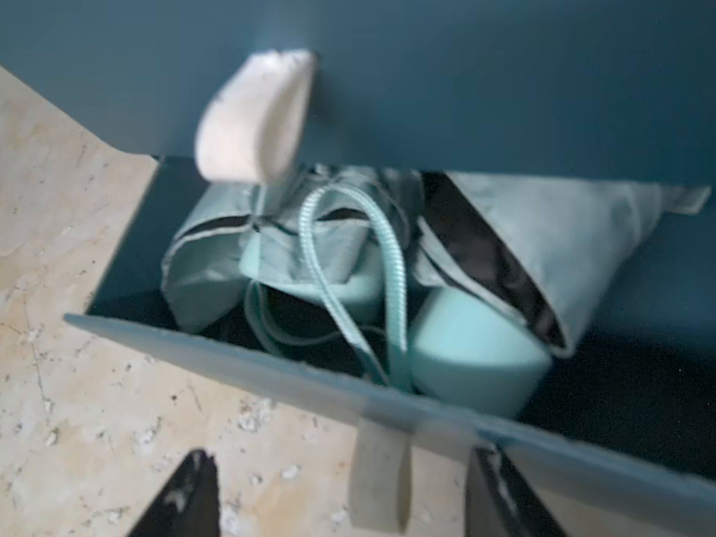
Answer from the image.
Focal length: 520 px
Does point (156, 207) appear closer to the camera than point (334, 239) in this picture? Return a boolean. false
Can you tell how far point (453, 314) is from the camera? approximately 12.6 cm
How much further from the camera does point (235, 487) appear to be than point (637, 49)? approximately 12.1 cm
What distance separates point (245, 216) from the camera? approximately 14.7 cm
What's the as-the-crow-flies distance from point (334, 239) to point (637, 49)? approximately 8.4 cm
